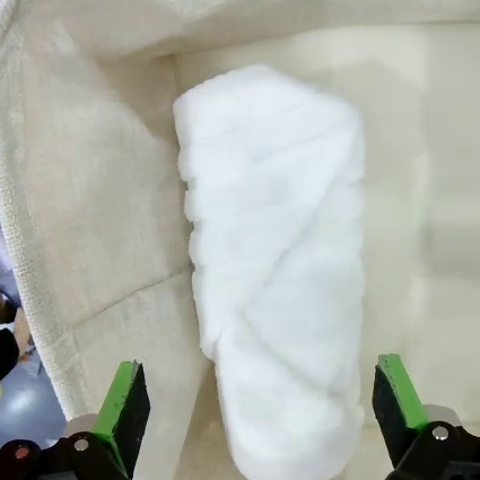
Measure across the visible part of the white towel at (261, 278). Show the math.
Physical size ≈ 8.1 cm
Edges: (192, 285), (362, 268)
Size in pixels = sqrt((362 - 192)^2 + (285 - 268)^2) = 171 px
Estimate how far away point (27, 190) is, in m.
0.13
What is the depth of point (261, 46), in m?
0.20
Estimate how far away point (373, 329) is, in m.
0.24
